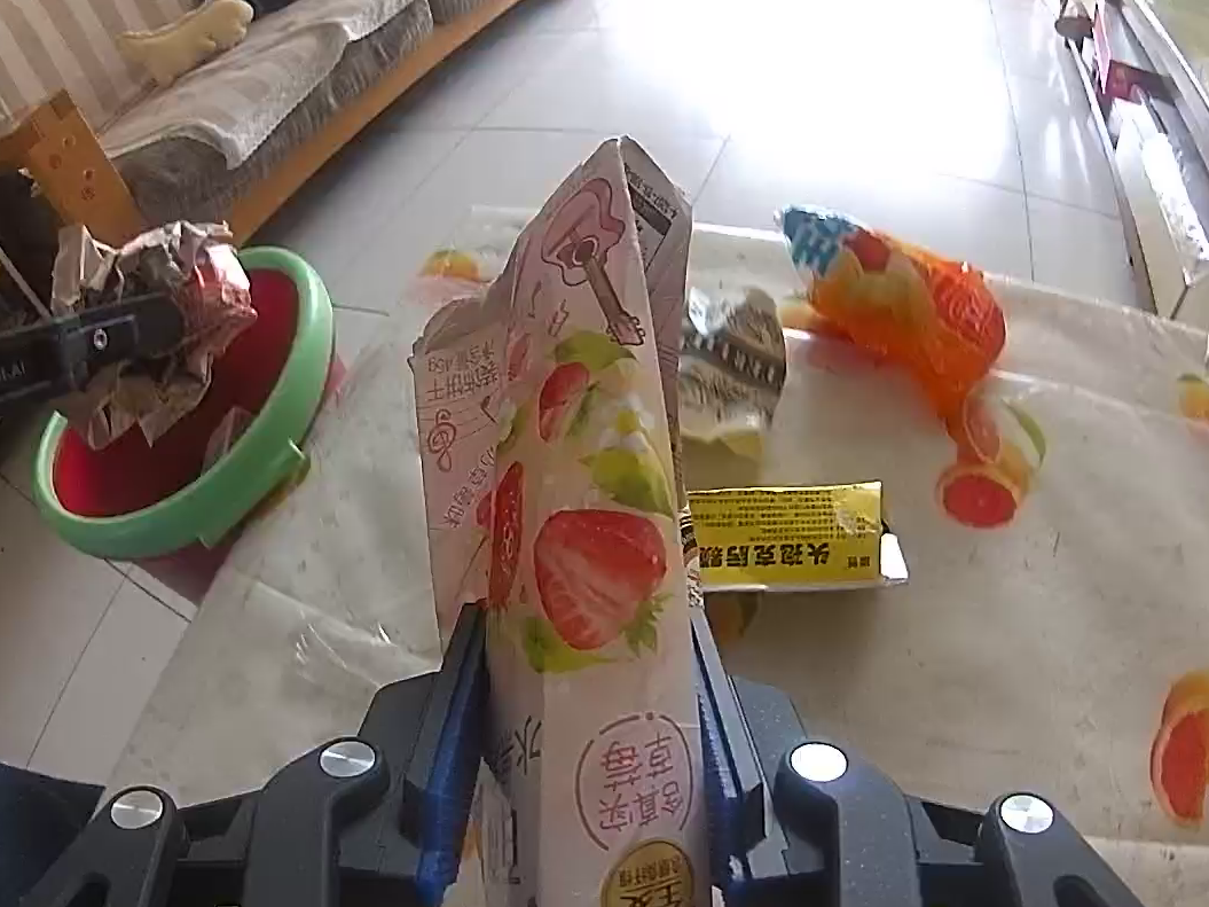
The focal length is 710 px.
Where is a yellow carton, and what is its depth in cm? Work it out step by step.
Position in the image: (755, 534)
Edge pixels: (795, 486), (800, 588)
Span in pixels = √((800 - 795)² + (588 - 486)²) = 102 px
True span ≈ 3.6 cm
Depth = focal length × true span / span in pixels = 710 × 3.6 / 102 = 25.1 cm
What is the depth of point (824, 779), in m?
0.075
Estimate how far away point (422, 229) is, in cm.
128.6
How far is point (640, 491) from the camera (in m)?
0.097
